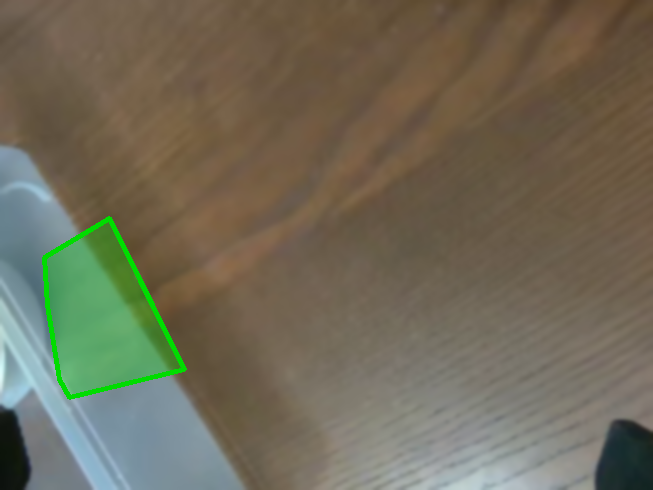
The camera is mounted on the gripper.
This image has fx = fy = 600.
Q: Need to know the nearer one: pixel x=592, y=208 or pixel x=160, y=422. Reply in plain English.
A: Should be pixel x=592, y=208.
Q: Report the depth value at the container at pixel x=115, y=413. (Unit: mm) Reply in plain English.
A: Maybe 352 mm.
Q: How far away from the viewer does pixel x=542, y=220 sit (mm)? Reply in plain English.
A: About 271 mm from the camera.
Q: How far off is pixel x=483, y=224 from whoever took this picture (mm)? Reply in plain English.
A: Roughly 280 mm from the viewpoint.
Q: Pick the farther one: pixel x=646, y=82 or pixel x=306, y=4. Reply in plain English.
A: Pixel x=306, y=4 is more distant.
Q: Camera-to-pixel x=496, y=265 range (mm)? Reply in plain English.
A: Approximately 279 mm.
